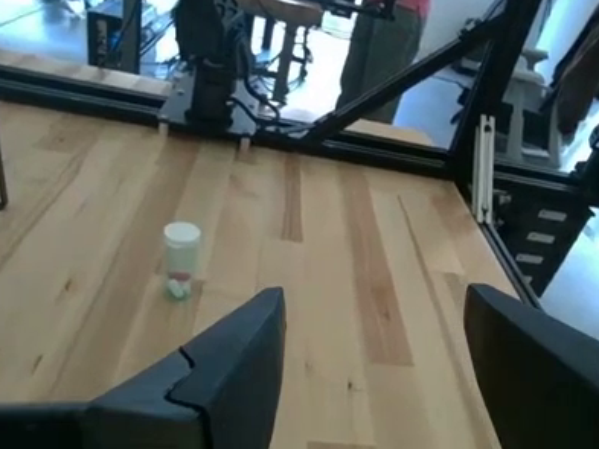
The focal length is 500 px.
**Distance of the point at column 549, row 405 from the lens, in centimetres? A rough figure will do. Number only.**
7

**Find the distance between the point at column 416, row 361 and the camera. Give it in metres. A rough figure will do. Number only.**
0.40

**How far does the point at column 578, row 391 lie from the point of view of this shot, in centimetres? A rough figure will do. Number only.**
6

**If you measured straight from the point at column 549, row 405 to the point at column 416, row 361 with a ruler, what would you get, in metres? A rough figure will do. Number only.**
0.35

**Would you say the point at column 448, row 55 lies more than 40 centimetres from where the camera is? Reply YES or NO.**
YES.

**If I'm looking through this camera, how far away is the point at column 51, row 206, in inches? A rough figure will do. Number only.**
19

